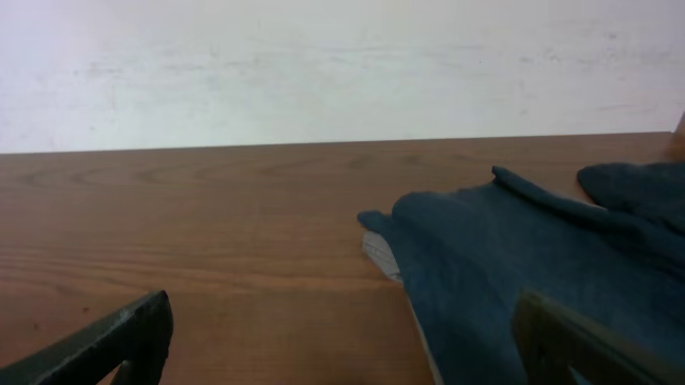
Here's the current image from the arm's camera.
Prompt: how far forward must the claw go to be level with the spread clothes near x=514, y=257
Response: 18.4 cm.

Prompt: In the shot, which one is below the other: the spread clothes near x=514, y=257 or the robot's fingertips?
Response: The robot's fingertips.

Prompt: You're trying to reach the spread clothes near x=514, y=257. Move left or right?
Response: Right.

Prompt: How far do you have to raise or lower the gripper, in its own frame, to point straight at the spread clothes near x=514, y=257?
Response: 11.0 cm down.

